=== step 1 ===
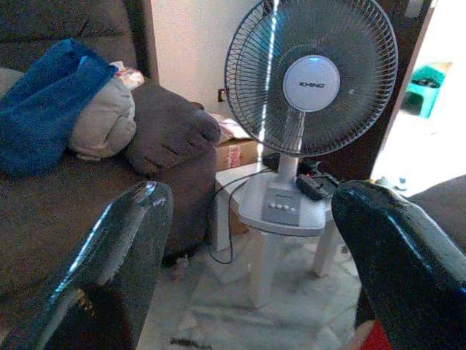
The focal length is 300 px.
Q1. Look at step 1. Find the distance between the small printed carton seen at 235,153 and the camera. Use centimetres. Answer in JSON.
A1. {"answer_cm": 107.1}

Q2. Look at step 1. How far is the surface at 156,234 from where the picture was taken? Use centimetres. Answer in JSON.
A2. {"answer_cm": 8.6}

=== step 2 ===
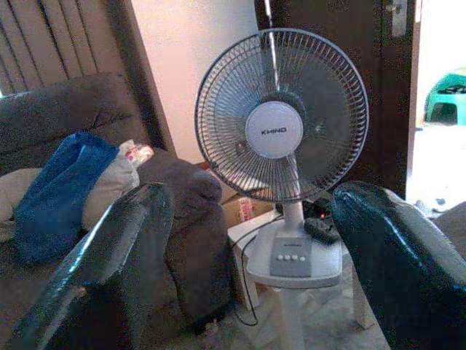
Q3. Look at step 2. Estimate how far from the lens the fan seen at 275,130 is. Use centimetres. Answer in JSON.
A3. {"answer_cm": 53.0}

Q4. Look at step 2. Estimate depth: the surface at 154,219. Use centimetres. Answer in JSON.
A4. {"answer_cm": 8.1}

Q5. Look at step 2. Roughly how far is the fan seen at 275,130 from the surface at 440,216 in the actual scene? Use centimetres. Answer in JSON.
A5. {"answer_cm": 32.1}

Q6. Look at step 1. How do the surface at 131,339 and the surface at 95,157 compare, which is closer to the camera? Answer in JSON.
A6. {"answer": "surface at 131,339"}

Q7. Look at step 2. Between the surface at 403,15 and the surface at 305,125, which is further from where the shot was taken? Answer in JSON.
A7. {"answer": "surface at 403,15"}

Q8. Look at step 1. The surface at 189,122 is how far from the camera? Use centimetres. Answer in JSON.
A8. {"answer_cm": 84.9}

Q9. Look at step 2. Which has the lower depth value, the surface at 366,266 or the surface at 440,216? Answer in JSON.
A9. {"answer": "surface at 366,266"}

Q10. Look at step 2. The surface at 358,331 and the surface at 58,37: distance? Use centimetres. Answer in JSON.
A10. {"answer_cm": 159.4}

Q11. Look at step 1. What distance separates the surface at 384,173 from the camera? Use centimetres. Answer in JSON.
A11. {"answer_cm": 131.6}

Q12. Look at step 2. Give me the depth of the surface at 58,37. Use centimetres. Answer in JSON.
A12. {"answer_cm": 125.2}

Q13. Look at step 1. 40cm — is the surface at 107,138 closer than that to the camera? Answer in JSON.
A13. {"answer": false}

